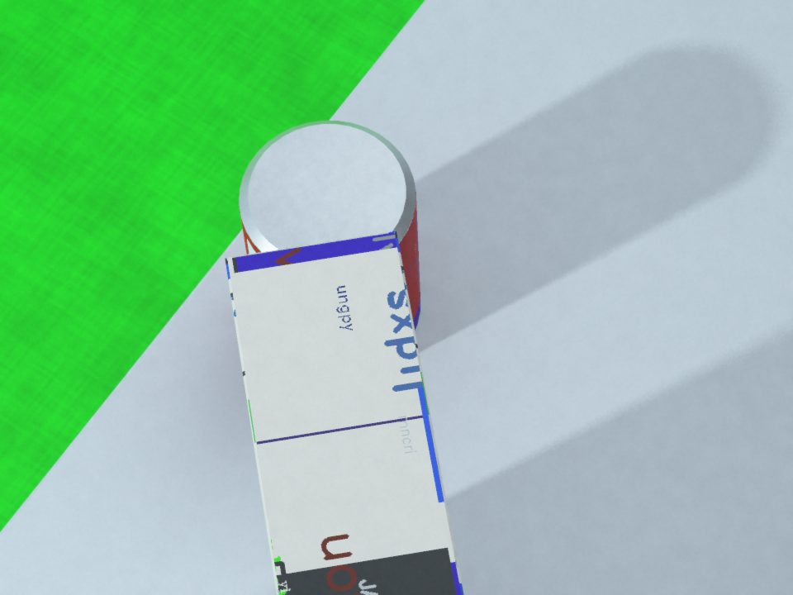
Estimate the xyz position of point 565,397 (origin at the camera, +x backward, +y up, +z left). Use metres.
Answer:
(-1.267, -0.044, -0.075)

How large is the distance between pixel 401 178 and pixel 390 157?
0.01 m

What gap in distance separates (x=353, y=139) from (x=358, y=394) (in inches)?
11.15

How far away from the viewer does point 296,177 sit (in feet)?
3.92

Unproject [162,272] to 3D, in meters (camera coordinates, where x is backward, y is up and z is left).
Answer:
(-2.090, 0.018, 0.171)

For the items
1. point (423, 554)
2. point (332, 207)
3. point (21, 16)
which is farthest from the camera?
point (21, 16)

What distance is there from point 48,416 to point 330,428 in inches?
44.63

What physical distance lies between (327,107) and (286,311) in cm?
120.7

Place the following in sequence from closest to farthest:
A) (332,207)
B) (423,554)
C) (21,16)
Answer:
(423,554), (332,207), (21,16)

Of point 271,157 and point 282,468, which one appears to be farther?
point 271,157

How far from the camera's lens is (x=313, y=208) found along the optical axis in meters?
1.19

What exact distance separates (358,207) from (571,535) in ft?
0.57

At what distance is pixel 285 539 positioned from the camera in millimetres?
915

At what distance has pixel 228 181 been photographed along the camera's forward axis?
2.12 metres

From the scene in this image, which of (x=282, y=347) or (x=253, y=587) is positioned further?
(x=253, y=587)

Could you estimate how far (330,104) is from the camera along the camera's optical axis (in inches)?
84.63

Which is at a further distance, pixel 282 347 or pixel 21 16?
pixel 21 16

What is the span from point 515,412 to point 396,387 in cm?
33.2

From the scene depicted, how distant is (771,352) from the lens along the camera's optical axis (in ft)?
4.18

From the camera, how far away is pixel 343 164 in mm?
1197

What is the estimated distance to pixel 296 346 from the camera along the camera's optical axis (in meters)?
0.94

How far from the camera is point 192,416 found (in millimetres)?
1268

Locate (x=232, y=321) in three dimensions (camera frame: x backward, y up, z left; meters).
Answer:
(-1.288, -0.011, 0.074)
